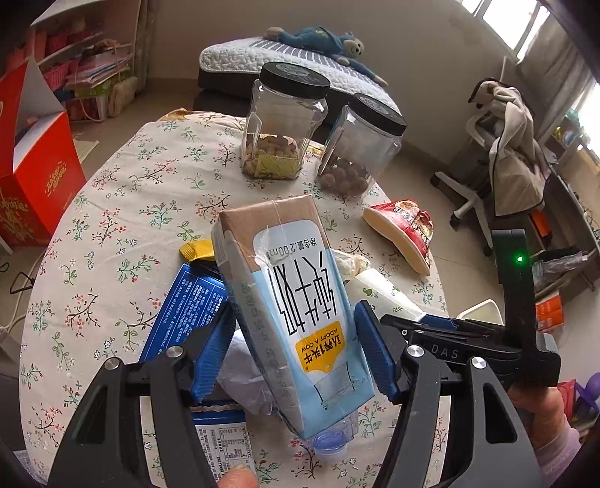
### How far does the point at (402, 129) lie from the point of view of this shot? Use inches. Round it. Say it as you would aloud.
eleven inches

### Range to the point at (354, 410)? Use inches. Round it. Say it as you would aloud.
four inches

### What's the depth of the point at (306, 247) in this frame? Use inches. Round it. Say it as you would aloud.
four inches

### Please report the distance between the lens and the point at (398, 185). Use inches. Round it. Say it as you would aloud.
thirty-nine inches

